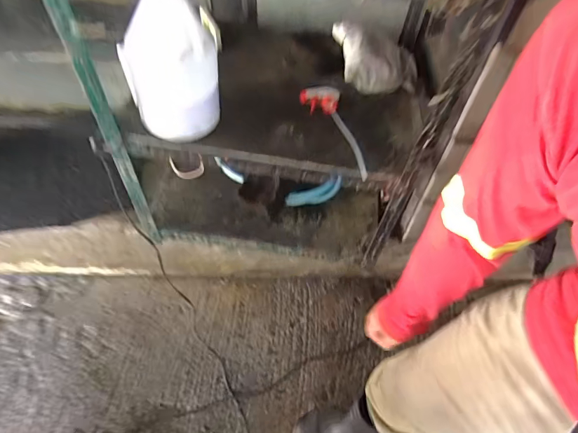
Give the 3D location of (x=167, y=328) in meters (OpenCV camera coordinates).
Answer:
(-0.379, 0.355, 1.278)

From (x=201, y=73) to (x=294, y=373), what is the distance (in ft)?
2.93

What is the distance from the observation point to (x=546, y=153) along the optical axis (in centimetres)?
27.3

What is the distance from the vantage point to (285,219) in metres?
1.04

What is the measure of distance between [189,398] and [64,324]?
1.532 feet

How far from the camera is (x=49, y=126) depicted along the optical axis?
1263 mm

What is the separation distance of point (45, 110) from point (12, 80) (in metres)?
0.12

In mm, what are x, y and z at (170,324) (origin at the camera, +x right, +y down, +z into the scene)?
(-370, 343, 1284)

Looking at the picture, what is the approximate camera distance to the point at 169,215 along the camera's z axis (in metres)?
1.04

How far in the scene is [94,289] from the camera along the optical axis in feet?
4.40

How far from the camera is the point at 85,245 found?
119.1cm

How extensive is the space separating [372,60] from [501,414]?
2.461ft

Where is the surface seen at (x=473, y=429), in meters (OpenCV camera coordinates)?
(0.280, 0.323, 0.569)

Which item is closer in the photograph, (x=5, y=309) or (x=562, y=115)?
(x=562, y=115)

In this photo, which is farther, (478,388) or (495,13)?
(478,388)

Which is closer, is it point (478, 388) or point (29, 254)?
point (478, 388)

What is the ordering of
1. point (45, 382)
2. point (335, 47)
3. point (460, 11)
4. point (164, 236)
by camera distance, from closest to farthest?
point (460, 11)
point (335, 47)
point (164, 236)
point (45, 382)

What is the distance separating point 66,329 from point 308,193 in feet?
2.86

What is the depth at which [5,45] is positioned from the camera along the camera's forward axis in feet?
3.64

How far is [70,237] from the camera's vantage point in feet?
3.76

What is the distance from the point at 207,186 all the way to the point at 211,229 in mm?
145

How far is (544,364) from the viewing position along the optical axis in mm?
489

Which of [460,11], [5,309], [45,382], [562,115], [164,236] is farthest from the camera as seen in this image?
[5,309]
